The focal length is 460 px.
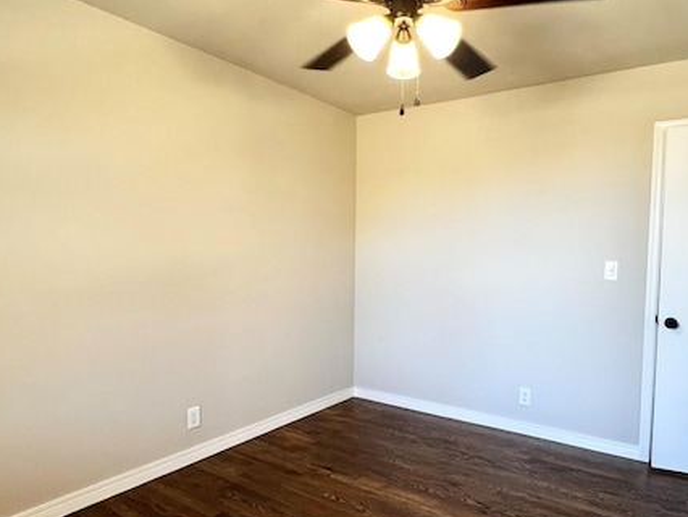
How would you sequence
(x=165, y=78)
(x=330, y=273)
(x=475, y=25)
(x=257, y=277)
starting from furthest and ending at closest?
(x=330, y=273) > (x=257, y=277) > (x=165, y=78) > (x=475, y=25)

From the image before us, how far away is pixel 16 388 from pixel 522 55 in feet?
10.1

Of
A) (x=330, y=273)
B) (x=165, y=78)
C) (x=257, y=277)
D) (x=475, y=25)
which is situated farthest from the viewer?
(x=330, y=273)

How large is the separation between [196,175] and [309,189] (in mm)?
963

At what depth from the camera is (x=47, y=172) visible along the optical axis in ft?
7.64

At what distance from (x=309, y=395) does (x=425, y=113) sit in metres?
2.39

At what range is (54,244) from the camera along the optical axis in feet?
7.71

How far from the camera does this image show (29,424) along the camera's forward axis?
2.27m

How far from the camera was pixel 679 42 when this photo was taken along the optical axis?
234 centimetres

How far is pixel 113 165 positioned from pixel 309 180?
1.43 meters

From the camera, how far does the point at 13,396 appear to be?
223 centimetres

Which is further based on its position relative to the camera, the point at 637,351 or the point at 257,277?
the point at 257,277

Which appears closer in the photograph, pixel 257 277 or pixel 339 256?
pixel 257 277

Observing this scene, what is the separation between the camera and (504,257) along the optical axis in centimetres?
323

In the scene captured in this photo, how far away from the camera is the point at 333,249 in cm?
389

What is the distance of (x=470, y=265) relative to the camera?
3400mm

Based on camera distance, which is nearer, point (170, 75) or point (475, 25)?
point (475, 25)

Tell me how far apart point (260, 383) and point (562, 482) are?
2046 mm

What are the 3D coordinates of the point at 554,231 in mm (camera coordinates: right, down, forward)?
(1441, -178, 3006)

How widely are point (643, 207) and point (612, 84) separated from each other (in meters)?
0.80

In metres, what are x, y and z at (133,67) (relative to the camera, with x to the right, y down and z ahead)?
(-1.08, -0.99, 2.62)

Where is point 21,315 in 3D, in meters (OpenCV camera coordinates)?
(-1.43, 0.27, 2.25)

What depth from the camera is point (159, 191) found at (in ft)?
8.97
